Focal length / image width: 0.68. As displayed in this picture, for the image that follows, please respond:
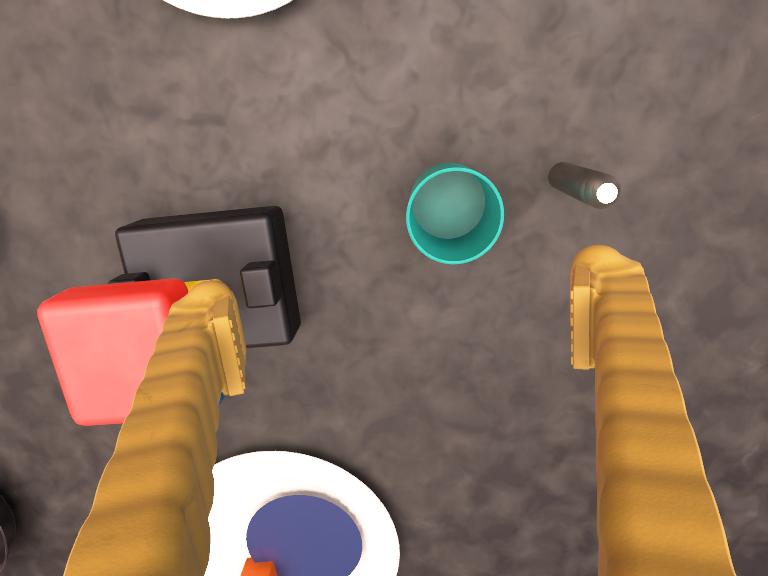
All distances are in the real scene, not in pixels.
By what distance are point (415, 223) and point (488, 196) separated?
0.249ft

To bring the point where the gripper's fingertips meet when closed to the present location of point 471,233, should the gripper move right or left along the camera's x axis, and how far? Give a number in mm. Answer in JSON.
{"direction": "right", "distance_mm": 82}

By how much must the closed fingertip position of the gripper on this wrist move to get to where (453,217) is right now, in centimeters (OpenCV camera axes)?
(6.4, -8.1, 31.6)

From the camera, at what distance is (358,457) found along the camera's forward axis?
0.65 m

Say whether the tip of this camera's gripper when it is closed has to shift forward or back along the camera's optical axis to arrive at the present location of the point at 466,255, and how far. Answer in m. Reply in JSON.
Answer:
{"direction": "forward", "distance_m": 0.256}

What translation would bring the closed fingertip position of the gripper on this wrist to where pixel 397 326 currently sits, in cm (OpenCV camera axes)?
(0.7, 3.5, 36.5)

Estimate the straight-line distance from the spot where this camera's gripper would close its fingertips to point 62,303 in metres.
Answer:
0.26

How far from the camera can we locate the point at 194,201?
1.857 ft

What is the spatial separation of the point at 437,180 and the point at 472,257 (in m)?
0.10

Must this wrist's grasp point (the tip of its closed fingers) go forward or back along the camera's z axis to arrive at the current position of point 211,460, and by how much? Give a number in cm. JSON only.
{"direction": "back", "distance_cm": 8.3}

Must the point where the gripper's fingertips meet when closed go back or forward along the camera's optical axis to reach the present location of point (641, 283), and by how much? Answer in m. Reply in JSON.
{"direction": "back", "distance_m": 0.047}

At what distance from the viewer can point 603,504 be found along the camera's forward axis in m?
0.09

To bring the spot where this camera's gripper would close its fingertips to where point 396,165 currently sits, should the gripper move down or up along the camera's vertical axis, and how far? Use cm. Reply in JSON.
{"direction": "up", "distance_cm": 13.4}

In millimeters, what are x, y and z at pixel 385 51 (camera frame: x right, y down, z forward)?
(1, -229, 512)

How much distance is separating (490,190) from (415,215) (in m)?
0.09

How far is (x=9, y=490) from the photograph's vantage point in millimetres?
695

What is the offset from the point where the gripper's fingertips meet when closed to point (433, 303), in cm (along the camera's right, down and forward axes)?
(4.7, 0.9, 35.5)

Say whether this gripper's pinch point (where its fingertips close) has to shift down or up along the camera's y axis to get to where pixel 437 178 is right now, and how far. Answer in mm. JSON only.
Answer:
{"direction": "up", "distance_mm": 119}

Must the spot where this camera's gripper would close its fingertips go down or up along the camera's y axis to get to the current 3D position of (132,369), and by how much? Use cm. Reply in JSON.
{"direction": "down", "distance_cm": 4.9}

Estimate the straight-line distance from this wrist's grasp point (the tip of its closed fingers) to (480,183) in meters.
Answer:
0.33
